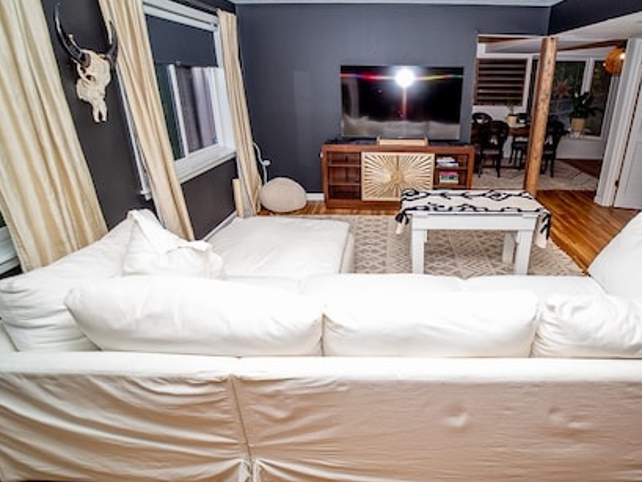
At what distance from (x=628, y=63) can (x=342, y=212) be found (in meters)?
3.73

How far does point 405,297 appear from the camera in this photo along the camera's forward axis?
1.25 m

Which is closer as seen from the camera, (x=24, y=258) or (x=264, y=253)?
(x=24, y=258)

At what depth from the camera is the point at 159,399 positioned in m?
1.36

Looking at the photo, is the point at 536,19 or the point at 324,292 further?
the point at 536,19

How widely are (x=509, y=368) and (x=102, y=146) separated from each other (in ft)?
8.50

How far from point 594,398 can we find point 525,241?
5.91ft

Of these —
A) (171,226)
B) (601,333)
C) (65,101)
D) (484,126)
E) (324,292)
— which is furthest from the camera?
(484,126)

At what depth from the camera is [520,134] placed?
5.98 meters

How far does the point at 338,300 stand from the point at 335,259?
114 cm

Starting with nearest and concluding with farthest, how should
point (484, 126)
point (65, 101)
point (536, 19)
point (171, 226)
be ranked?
1. point (65, 101)
2. point (171, 226)
3. point (536, 19)
4. point (484, 126)

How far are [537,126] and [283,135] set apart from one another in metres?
3.05

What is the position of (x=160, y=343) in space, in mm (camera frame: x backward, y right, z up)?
(-1370, -508, -337)

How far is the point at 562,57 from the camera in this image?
650 centimetres

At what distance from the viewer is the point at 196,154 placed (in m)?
4.00

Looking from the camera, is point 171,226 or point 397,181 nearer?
point 171,226

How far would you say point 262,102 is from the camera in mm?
4826

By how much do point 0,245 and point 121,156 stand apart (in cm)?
93

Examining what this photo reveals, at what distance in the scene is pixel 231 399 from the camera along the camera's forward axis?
133 cm

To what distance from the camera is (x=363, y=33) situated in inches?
171

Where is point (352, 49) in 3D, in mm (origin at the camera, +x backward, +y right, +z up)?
(-4419, 410, 2236)

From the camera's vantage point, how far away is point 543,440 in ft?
3.95

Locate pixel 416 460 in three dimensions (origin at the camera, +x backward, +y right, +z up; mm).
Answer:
(-1331, 354, -786)
